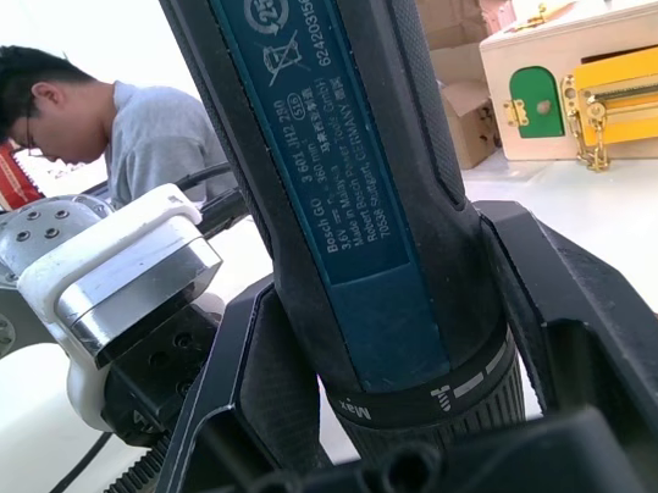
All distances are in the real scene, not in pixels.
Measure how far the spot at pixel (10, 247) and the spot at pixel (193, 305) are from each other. 10.0 centimetres
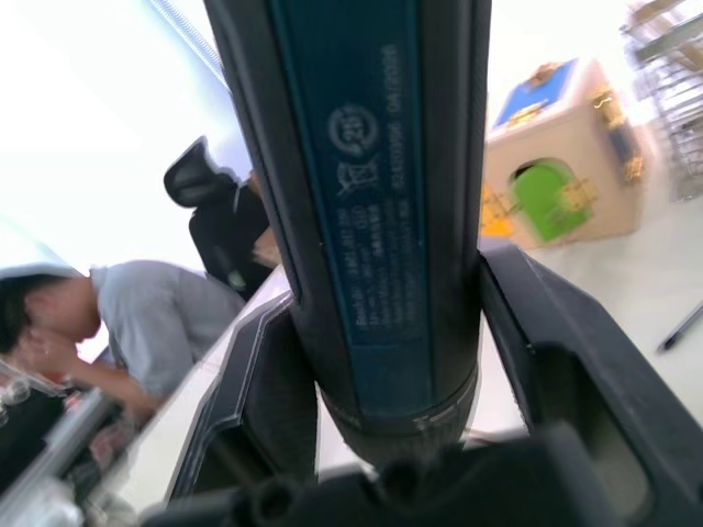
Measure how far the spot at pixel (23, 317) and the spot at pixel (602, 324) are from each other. 113.5 centimetres
